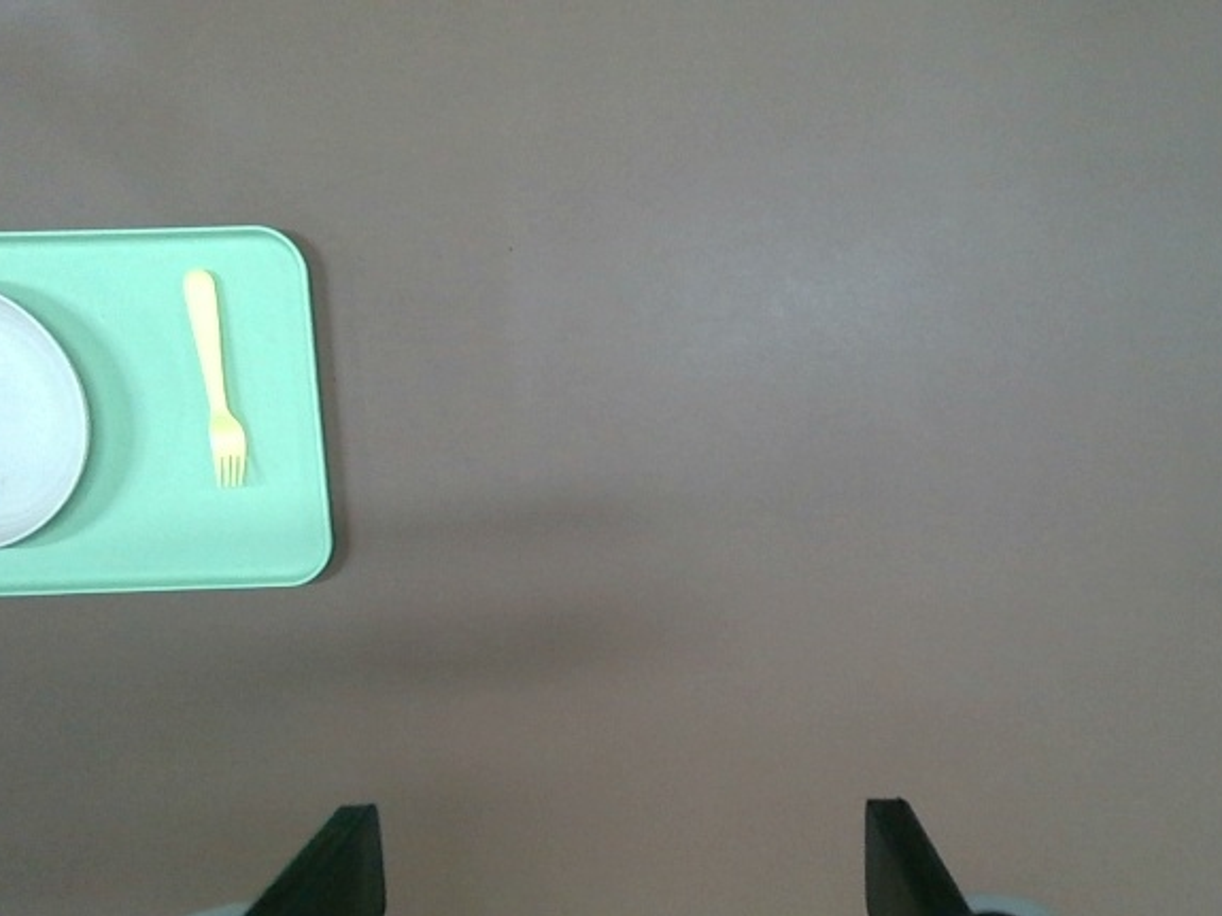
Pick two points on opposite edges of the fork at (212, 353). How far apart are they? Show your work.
Actual size ≈ 15.7 cm
Edges: (198, 271), (235, 485)
Size in the image = √((235 - 198)² + (485 - 271)²) = 217 px
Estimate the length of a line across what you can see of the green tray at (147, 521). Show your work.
Actual size ≈ 26.6 cm
Edges: (153, 231), (163, 588)
Size in the image = √((163 - 153)² + (588 - 231)²) = 357 px
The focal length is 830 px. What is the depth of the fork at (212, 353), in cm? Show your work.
Depth = focal length · actual size / size in the image = 830 · 15.7 / 217 = 60.1 cm
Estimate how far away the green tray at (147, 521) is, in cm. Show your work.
Depth = focal length · actual size / size in the image = 830 · 26.6 / 357 = 61.8 cm
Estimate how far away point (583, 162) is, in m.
0.592
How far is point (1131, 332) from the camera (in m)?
0.618
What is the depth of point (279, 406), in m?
0.612
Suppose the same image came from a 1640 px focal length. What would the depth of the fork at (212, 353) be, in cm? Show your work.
Depth = focal length · actual size / size in the image = 1640 · 15.7 / 217 = 118.7 cm
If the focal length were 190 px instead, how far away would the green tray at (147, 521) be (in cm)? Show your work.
Depth = focal length · actual size / size in the image = 190 · 26.6 / 357 = 14.2 cm
